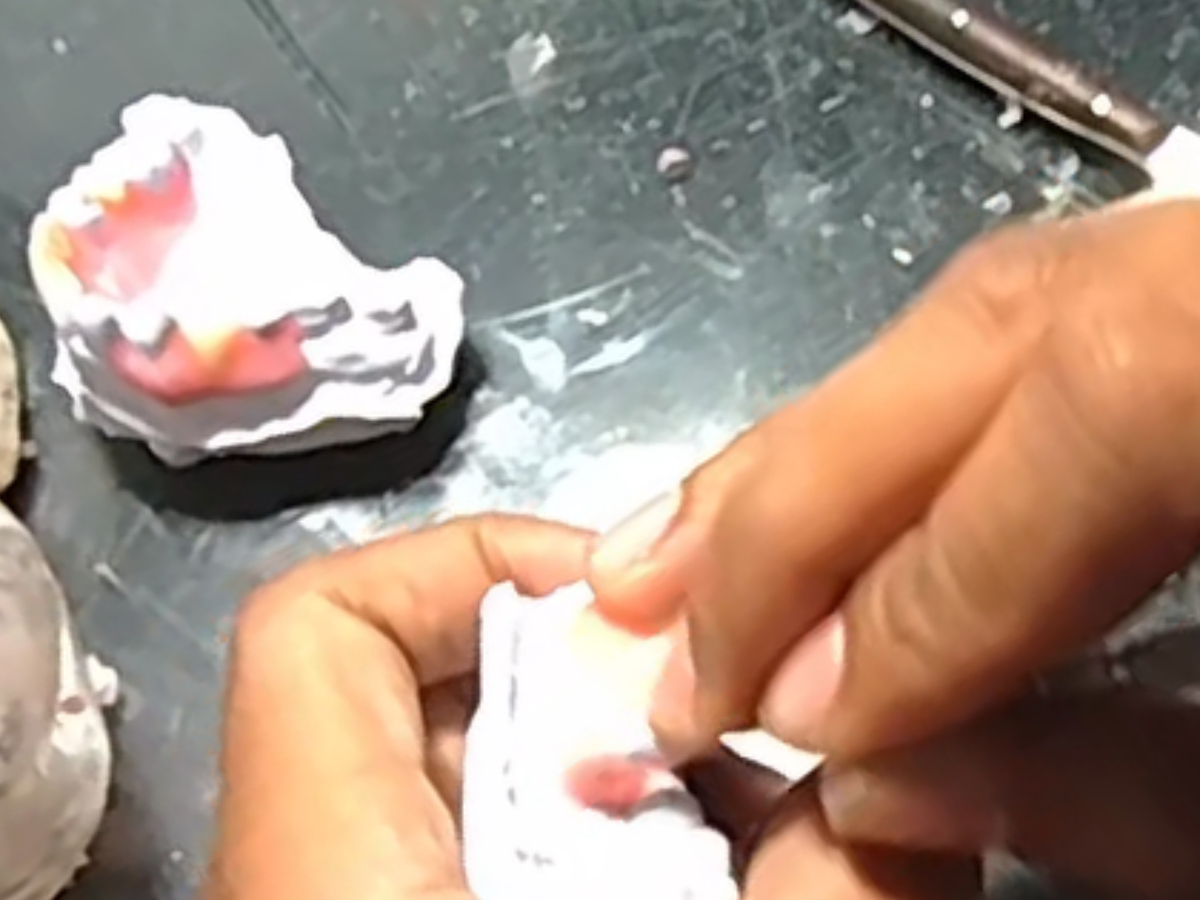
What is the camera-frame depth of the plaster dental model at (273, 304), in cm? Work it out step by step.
Edges: (33, 285), (464, 285)
Real size across the view ≈ 7.0 cm
Size in pixels = 464 - 33 = 431 px
Focal length ≈ 1640 px
Distance = focal length * real size / size in pixels = 1640 * 7.0 / 431 = 26.6 cm
